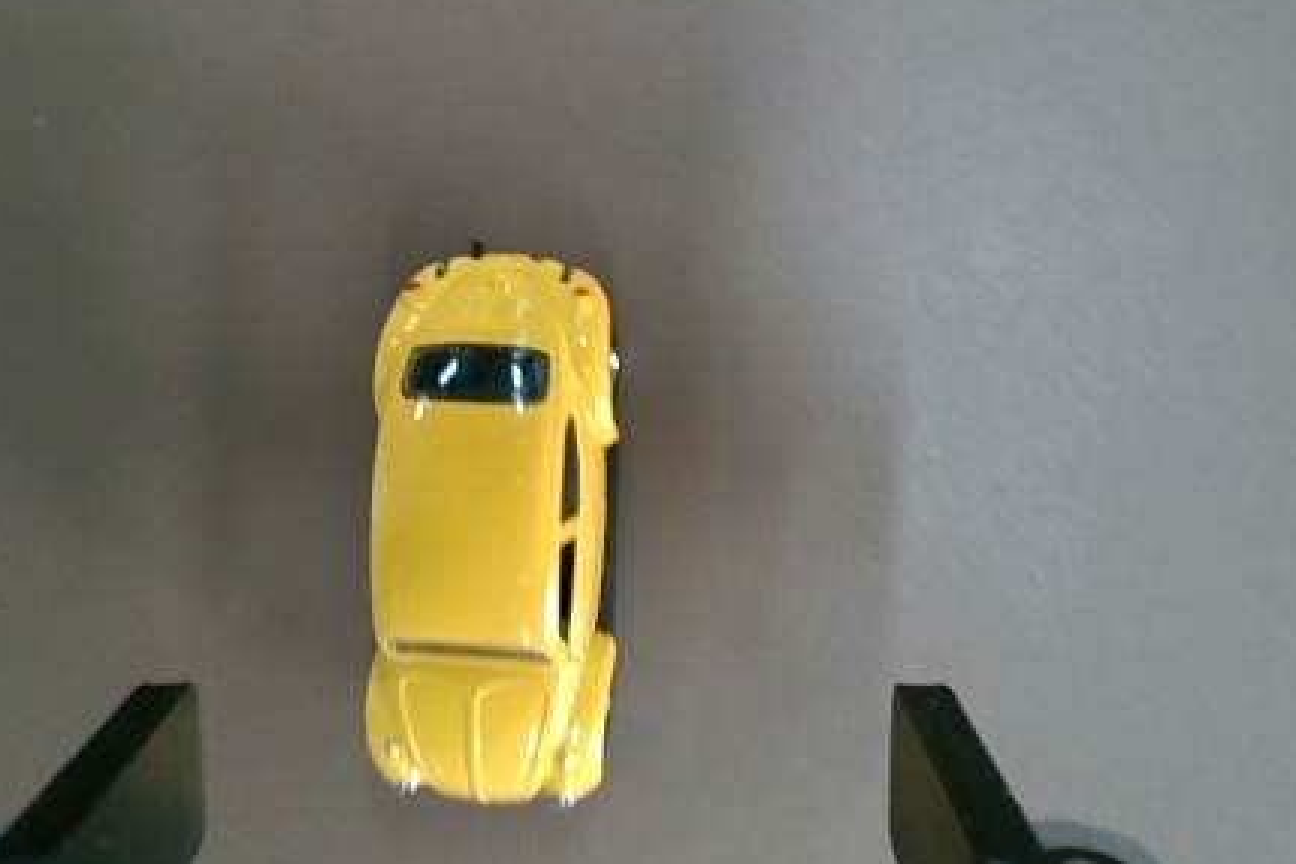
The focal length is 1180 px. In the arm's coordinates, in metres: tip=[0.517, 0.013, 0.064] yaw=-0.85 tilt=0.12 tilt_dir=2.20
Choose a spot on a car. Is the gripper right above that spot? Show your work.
Car: at (496, 539)
Where the gripper would land: (606, 564)
Error right in the picture ≈ -0.016 m
Error up in the picture ≈ 0.012 m
Picture right, in the arm's axes = (cos(yaw), sin(yaw)) = (cos(-0.85), sin(-0.85)) = (0.660, -0.751)
Picture up, in the arm's axes = (-sin(yaw), cos(yaw)) = (0.751, 0.660)
Move = error right × picture right + error up × picture up = -0.016 × (0.660, -0.751) + 0.012 × (0.751, 0.660) = (-0.002, 0.020) m
Goal = tip + move = (0.517, 0.013) + (-0.002, 0.020) = (0.515, 0.033) m
Distance to move = √((-0.002)² + 0.020²) = 0.02010 m
Lined up (within 0.02 m)? 0.02010 ≥ 0.02, so no
